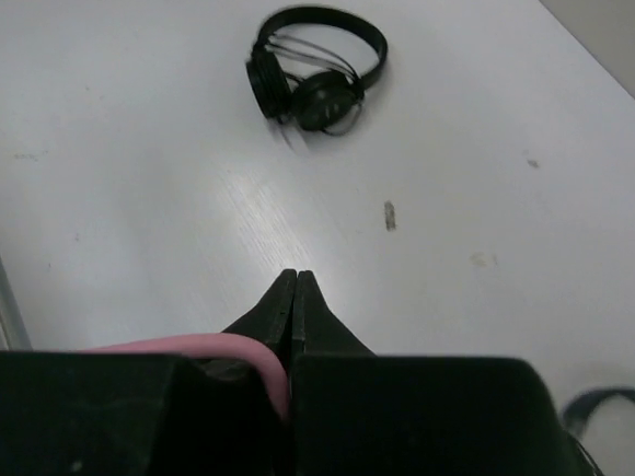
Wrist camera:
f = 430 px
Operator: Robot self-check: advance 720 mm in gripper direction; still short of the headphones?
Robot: No.
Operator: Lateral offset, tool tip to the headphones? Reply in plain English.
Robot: Measured left/right from the fingertips, the headphones sits 14 mm to the right.
